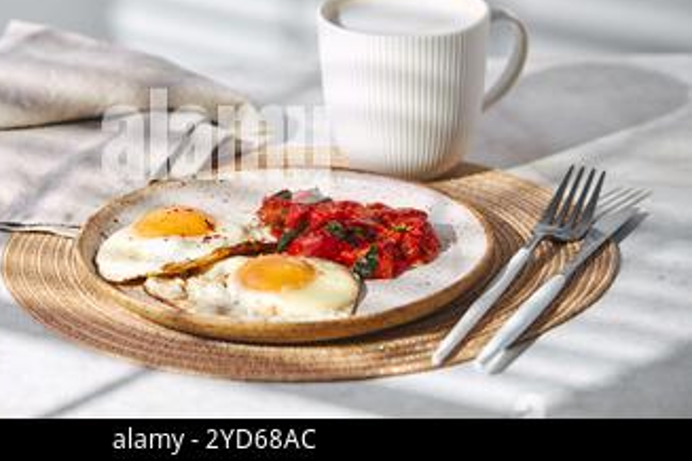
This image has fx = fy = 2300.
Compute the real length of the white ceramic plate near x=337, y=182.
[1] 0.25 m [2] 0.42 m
1

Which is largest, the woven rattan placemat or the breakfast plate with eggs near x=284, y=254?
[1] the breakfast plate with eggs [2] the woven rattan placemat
2

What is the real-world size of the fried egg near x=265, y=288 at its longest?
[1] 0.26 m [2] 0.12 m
2

